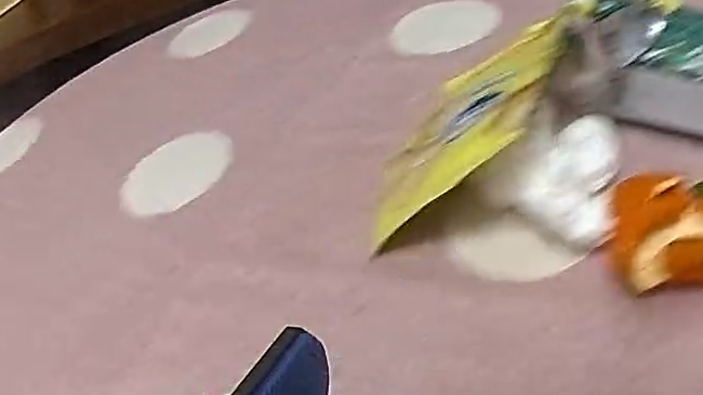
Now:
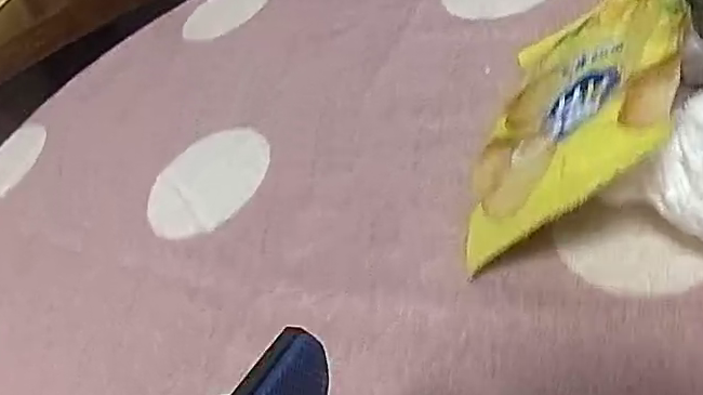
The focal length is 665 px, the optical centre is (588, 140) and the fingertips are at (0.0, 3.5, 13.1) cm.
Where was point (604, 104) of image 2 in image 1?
[482, 118]
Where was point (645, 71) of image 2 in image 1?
[517, 93]
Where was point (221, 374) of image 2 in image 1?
[161, 330]
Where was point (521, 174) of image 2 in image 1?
[415, 176]
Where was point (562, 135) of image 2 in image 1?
[447, 144]
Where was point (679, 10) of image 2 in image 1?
[555, 44]
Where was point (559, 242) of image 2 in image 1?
[449, 234]
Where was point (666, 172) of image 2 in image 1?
[530, 177]
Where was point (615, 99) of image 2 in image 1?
[491, 114]
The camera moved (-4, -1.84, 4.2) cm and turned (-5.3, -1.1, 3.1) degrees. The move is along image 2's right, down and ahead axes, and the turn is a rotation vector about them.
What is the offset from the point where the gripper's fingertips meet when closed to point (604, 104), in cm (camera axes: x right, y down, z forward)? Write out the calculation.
Match in image 1: (482, 118)
Lens distortion: small
Corrected for the turn = (482, 118) rotated by (5.3, 1.1, -3.1) degrees = (492, 62)
Shift in x = 492 - 604 = -112 px
Pixels from centre = 492 - 588 = -96 px
Depth = (focal length · move right - pixels from centre · move ahead) / shift = (665 · (-4) - (-96) · 4.2) / (-112) = (-2660 - (-403.2)) / (-112) = -2256.8 / (-112) = 20.2 cm
Right of the camera = (x - centre x) · depth / focal length = (604 - 588) · 20.2 / 665 = 0.5 cm
Down from the camera = (y - centre y) · depth / focal length = (104 - 140) · 20.2 / 665 = -1.1 cm
From the fingertips = (right, down, depth) - fingertips = (0.5, -1.1, 20.2) - (0.0, 3.5, 13.1) = (0.5, -4.6, 7.1) cm
Would closing now pinch that exact spot? no
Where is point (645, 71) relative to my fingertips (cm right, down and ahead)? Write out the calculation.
Match in image 1: (517, 93)
Lens distortion: small
Corrected for the turn = (517, 93) rotated by (5.3, 1.1, -3.1) degrees = (525, 34)
Shift in x = 525 - 645 = -120 px
Pixels from centre = 525 - 588 = -63 px
Depth = (focal length · move right - pixels from centre · move ahead) / shift = (665 · (-4) - (-63) · 4.2) / (-120) = (-2660 - (-264.6)) / (-120) = -2395.4 / (-120) = 20.0 cm
Right of the camera = (x - centre x) · depth / focal length = (645 - 588) · 20.0 / 665 = 1.7 cm
Down from the camera = (y - centre y) · depth / focal length = (71 - 140) · 20.0 / 665 = -2.1 cm
From the fingertips = (right, down, depth) - fingertips = (1.7, -2.1, 20.0) - (0.0, 3.5, 13.1) = (1.7, -5.6, 6.9) cm
Would closing now pinch that exact spot? no
